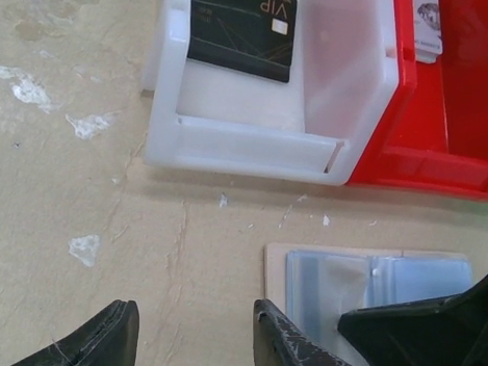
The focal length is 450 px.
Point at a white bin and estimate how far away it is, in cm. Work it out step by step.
Pixel: (217, 136)
Endpoints: (143, 83), (397, 83)
Apparent size = 397 − 143 = 254 px
Real size ≈ 13.9 cm
Distance from the camera = focal length × real size ÷ apparent size = 450 × 13.9 ÷ 254 = 24.6 cm
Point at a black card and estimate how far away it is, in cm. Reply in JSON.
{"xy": [241, 12], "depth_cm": 28.7}
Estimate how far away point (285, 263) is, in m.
0.28
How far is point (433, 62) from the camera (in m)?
0.34
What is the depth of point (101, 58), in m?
0.26
